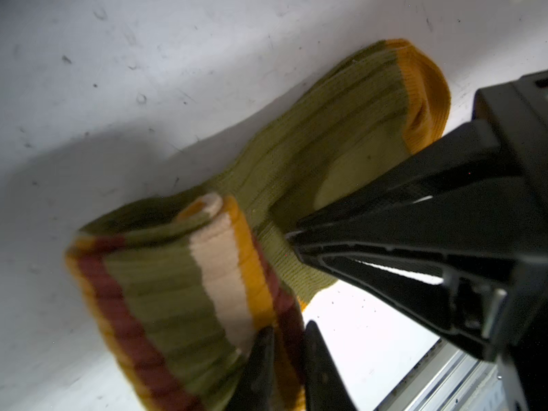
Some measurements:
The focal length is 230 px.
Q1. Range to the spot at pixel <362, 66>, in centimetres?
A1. 11.6cm.

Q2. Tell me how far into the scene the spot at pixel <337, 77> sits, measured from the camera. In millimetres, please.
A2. 113mm.

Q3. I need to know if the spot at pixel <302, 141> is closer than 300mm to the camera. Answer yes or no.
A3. Yes.

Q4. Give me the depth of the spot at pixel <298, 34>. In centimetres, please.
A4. 10.7cm.

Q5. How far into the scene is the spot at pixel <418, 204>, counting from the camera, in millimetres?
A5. 66mm.

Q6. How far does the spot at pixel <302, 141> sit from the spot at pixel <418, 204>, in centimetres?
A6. 6.3cm.

